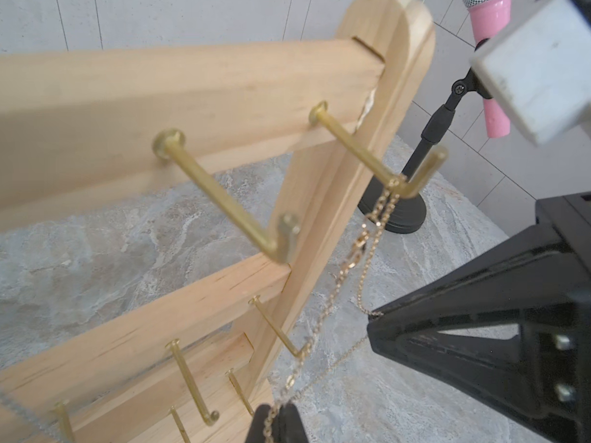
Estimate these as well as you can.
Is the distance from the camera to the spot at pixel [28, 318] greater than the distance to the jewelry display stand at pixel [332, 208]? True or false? true
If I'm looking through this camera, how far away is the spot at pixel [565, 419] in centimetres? 12.1 cm
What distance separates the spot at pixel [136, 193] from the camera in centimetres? 6.4 cm
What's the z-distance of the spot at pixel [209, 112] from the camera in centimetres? 6.4 cm
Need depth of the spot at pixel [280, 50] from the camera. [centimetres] 7.4 cm
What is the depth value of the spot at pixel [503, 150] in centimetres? 57.0 cm
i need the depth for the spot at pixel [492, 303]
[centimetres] 11.6 cm
